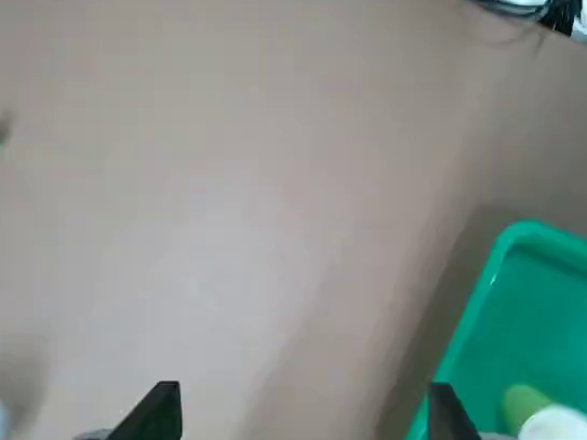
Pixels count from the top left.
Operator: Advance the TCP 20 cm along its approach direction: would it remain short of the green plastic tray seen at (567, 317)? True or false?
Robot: true
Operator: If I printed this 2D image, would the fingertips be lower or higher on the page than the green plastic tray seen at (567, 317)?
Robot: lower
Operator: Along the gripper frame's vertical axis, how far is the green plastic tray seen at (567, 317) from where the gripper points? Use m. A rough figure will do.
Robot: down: 0.06 m
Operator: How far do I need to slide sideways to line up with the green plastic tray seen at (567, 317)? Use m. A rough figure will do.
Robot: right: 0.27 m
